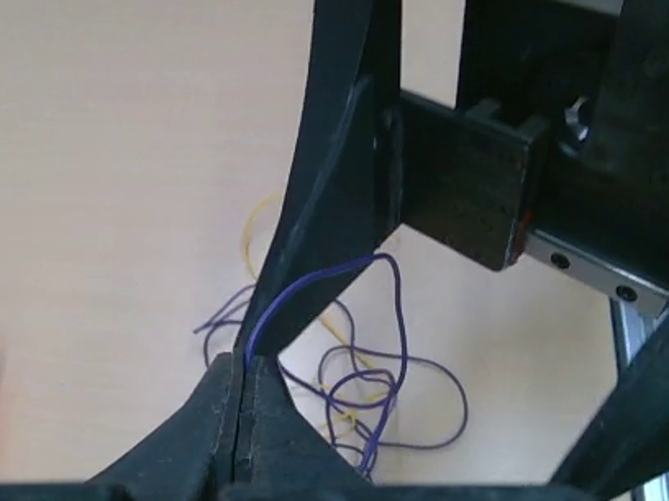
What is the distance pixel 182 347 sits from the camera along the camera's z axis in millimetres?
391

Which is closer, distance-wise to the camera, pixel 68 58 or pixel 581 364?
pixel 581 364

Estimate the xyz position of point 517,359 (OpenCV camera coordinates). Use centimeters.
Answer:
(10.9, 6.6, 39.2)

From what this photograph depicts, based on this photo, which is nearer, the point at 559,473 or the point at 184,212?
the point at 559,473

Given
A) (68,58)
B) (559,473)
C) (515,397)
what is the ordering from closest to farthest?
(559,473) < (515,397) < (68,58)

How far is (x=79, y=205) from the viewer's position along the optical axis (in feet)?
1.47

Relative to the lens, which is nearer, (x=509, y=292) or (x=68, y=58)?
(x=509, y=292)

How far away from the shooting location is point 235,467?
0.08 m

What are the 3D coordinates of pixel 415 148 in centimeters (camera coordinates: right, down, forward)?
(2.4, -3.1, 20.0)

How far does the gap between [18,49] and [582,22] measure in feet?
1.66

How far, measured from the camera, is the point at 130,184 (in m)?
0.46

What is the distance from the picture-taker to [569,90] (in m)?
0.17

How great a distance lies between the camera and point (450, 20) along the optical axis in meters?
0.55

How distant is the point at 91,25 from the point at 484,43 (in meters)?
0.46

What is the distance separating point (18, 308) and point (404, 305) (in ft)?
0.82

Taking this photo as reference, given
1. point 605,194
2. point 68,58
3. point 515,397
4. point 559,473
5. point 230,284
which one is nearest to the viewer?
point 559,473

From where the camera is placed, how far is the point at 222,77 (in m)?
0.51

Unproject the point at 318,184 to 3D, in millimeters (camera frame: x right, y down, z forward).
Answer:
(-5, -18, 176)

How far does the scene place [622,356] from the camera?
39.5 cm

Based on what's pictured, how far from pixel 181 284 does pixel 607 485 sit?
0.32 metres

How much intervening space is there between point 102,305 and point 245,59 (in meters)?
0.24

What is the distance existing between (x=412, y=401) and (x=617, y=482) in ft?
0.81

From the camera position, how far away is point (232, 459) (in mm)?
84
